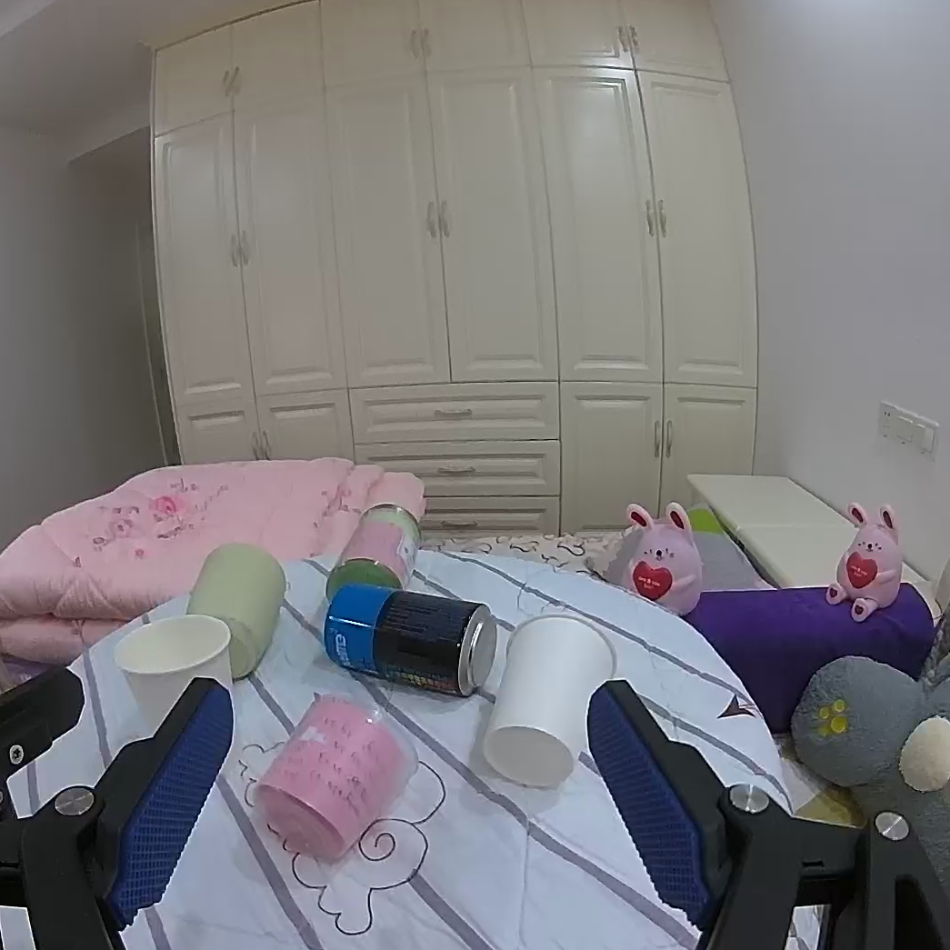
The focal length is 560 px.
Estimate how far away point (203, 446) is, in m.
2.265
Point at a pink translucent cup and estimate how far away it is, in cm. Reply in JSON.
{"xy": [344, 766], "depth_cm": 25.2}
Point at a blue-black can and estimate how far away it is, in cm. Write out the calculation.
Position in the image: (435, 643)
Edge pixels: (402, 683), (417, 593)
Size in pixels = √((417 − 402)² + (683 − 593)²) = 91 px
Physical size ≈ 6.3 cm
Distance from the camera = focal length × physical size ÷ size in pixels = 560 × 6.3 ÷ 91 = 38.8 cm
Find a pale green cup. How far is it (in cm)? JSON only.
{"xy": [237, 590], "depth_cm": 42.0}
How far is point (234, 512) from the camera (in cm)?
130.6
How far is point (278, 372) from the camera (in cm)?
209.6
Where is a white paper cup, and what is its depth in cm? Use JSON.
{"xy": [561, 659], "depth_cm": 30.4}
